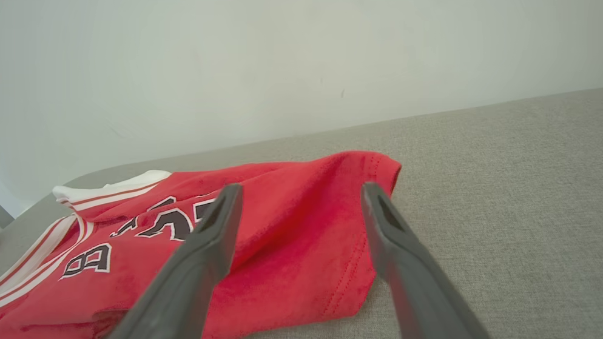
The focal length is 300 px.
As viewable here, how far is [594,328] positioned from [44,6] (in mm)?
890

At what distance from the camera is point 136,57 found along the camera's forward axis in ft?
1.938

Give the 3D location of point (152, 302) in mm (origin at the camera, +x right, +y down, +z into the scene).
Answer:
(-32, 28, 65)

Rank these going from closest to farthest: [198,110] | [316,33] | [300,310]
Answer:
1. [300,310]
2. [316,33]
3. [198,110]

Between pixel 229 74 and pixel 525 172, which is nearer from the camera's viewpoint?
pixel 525 172

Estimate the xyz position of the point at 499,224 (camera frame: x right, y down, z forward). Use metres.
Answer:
(0.142, 0.040, 0.207)

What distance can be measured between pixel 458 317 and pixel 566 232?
0.192 metres

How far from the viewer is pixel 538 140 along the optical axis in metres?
0.270

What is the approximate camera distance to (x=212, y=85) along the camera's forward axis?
587 mm

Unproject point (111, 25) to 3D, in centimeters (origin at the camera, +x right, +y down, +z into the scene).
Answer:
(-36.4, -27.8, 56.6)

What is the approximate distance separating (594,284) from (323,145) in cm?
27.7

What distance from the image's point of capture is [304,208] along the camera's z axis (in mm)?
196

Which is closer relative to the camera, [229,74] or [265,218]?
[265,218]

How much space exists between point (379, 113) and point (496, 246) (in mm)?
379

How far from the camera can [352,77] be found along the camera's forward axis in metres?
0.518

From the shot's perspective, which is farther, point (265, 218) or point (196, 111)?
point (196, 111)

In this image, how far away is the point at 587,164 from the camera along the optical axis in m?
0.229

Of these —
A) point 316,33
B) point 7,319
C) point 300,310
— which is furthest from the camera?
point 316,33

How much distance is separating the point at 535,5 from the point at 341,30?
281mm

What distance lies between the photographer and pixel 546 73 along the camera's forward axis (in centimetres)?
44.1

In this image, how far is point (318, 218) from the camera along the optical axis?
199 millimetres

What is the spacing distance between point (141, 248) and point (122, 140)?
59.5 centimetres

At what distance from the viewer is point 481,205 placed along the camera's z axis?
0.225m
